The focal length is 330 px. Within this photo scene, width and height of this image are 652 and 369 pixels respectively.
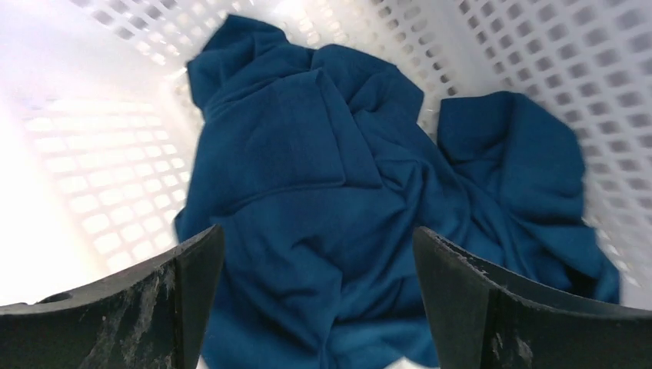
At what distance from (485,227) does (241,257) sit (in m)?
0.15

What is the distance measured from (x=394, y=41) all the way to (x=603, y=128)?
13.2 cm

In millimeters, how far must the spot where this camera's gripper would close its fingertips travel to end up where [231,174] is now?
79

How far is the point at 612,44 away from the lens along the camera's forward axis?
0.474 ft

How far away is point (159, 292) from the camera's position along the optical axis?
0.289ft

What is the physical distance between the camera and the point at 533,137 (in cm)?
19.2

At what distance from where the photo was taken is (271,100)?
203mm

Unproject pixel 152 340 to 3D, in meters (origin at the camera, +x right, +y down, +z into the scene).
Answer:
(-0.044, 0.039, 0.084)

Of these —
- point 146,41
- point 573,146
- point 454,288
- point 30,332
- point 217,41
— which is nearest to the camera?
point 30,332

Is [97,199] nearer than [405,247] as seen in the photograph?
No

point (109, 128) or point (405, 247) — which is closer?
point (405, 247)

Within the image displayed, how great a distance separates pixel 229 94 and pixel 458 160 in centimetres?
15.9

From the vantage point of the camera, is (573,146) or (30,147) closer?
(573,146)

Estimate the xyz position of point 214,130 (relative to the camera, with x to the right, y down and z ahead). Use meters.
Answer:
(-0.070, -0.035, 0.208)

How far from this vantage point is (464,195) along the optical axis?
0.21m

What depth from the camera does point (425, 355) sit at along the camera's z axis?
20.7 cm

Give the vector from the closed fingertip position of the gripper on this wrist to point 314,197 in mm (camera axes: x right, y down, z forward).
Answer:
(-3, -14, 48)

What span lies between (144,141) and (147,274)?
0.19 m

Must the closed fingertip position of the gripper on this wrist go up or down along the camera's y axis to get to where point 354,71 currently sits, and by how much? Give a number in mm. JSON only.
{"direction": "up", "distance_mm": 97}

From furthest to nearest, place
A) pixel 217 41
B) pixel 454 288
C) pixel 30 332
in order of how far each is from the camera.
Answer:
1. pixel 217 41
2. pixel 454 288
3. pixel 30 332

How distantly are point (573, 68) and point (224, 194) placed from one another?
0.20 m

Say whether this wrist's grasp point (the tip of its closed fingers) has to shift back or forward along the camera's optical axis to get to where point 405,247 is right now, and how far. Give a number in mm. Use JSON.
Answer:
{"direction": "forward", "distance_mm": 55}

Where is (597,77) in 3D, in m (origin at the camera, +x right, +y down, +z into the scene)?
(0.130, -0.053, 0.157)

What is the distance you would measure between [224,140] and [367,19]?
12.7cm

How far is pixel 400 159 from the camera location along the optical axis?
21.0 centimetres

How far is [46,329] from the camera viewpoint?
0.171 feet

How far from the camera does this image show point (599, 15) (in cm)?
14.3
